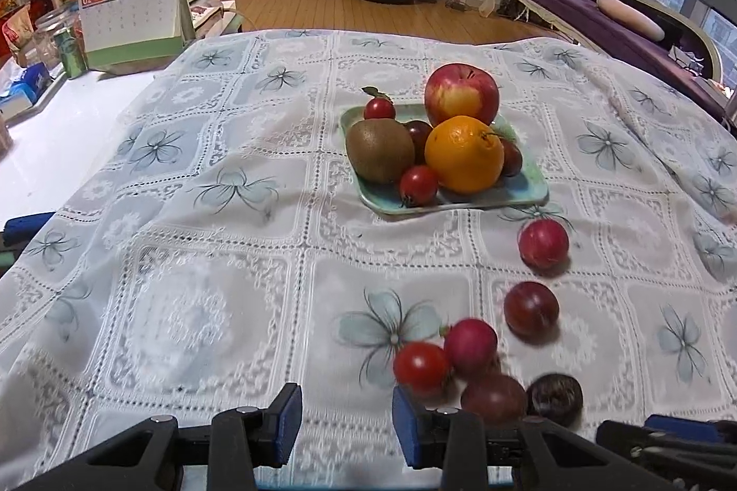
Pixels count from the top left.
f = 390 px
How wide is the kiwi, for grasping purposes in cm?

5.7 cm

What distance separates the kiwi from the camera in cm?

30.7 cm

